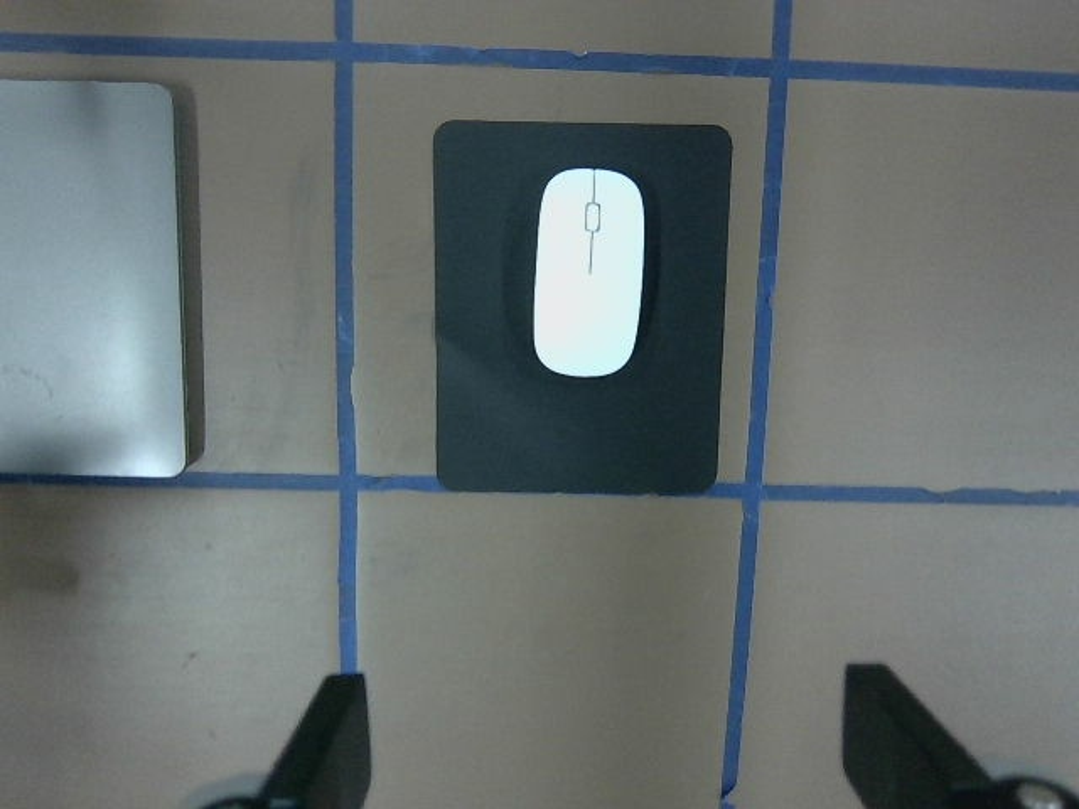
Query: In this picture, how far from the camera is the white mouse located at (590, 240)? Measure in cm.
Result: 42.0 cm.
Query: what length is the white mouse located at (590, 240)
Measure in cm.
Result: 11.3 cm.
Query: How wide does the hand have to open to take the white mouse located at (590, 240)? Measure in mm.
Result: 57 mm.
